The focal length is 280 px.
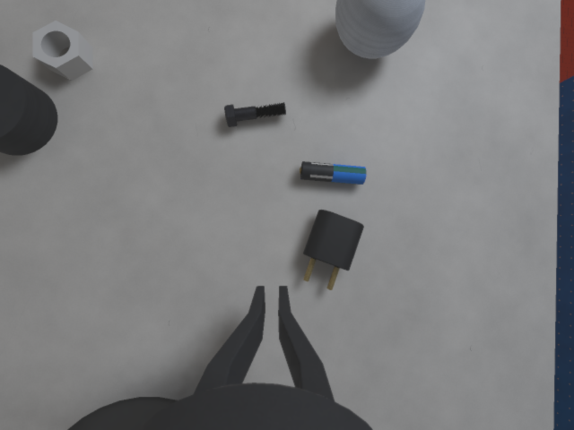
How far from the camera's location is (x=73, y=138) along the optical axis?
217mm

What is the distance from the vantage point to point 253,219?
221 mm

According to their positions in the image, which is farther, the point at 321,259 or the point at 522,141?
the point at 522,141

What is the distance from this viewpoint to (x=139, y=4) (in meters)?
0.23

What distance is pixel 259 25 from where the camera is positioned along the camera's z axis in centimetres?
23.4

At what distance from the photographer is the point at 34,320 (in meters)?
0.20

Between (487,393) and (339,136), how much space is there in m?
0.24

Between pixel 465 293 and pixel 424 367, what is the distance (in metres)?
0.07

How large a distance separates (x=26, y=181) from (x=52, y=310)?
10.0 cm

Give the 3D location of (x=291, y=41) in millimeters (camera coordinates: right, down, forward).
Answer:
(3, -146, 235)

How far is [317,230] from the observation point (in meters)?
0.20

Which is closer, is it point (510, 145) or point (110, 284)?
point (110, 284)

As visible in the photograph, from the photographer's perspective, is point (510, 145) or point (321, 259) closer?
point (321, 259)

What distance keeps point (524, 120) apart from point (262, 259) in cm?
25.6

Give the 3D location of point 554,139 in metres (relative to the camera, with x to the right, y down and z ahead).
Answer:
(0.233, -0.066, 0.243)

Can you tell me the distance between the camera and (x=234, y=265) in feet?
0.71

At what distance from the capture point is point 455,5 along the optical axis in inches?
9.74
